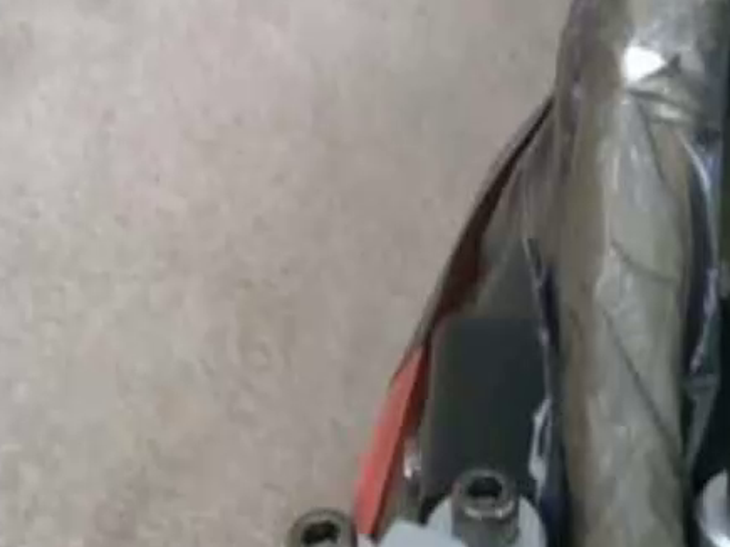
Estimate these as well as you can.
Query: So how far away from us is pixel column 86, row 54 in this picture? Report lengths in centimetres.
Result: 36.5
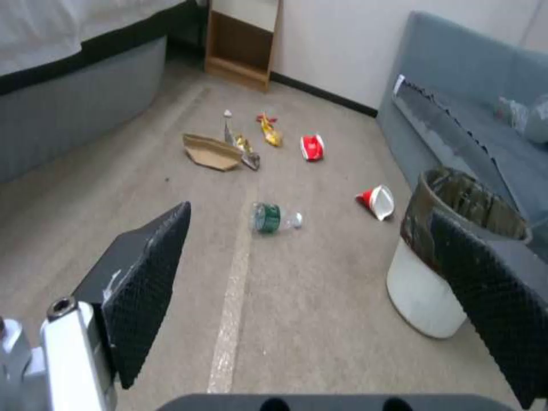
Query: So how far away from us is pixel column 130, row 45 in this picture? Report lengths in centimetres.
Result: 92.5
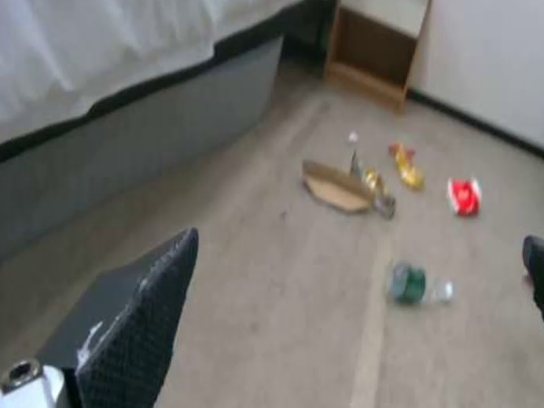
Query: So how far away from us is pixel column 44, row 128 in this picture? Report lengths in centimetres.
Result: 53.9
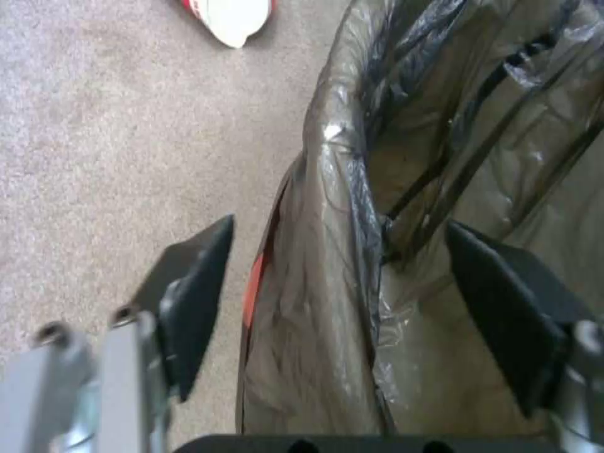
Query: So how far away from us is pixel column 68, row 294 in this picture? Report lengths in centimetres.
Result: 25.5
